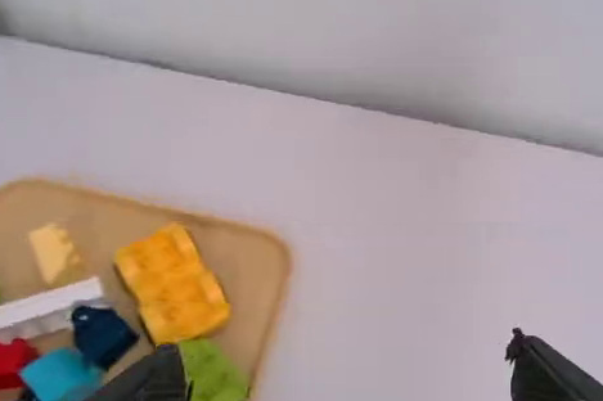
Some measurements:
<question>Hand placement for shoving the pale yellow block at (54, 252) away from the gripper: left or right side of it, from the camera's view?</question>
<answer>right</answer>
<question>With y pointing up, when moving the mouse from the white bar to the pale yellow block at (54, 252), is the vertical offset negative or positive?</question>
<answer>positive</answer>
